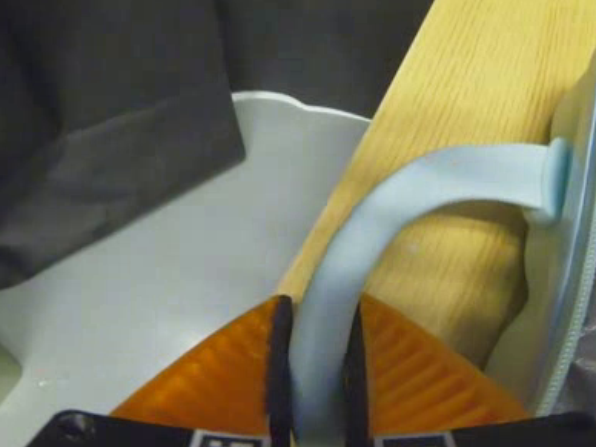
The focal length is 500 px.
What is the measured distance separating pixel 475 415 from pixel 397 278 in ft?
0.280

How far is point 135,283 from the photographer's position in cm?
80.8

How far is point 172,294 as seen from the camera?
31.90 inches

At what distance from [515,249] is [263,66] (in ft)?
2.452

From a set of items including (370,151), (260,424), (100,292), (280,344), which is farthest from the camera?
(100,292)

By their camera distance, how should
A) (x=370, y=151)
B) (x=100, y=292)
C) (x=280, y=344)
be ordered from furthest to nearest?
(x=100, y=292) > (x=370, y=151) > (x=280, y=344)

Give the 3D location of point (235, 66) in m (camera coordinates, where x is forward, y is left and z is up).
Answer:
(0.824, 0.114, 0.311)

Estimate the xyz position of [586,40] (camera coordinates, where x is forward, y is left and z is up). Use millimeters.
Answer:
(229, -167, 110)

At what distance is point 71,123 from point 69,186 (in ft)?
0.412

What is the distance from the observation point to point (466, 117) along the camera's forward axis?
20.4cm

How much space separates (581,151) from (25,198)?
75.5 centimetres

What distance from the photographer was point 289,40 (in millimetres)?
757

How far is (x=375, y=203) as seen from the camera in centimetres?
14.3

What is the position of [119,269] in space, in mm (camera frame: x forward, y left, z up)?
(811, 305, -102)

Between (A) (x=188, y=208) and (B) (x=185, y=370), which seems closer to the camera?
(B) (x=185, y=370)

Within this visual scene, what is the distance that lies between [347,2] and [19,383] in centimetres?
91.7

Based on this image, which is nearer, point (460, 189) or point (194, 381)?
point (194, 381)

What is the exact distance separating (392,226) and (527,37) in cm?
16.9

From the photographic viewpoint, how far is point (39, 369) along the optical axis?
2.455 ft

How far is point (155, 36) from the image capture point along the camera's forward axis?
60.1 cm

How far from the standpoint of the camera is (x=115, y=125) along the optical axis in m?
0.711

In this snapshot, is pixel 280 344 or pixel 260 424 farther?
pixel 280 344

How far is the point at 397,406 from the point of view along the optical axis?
9.6 centimetres
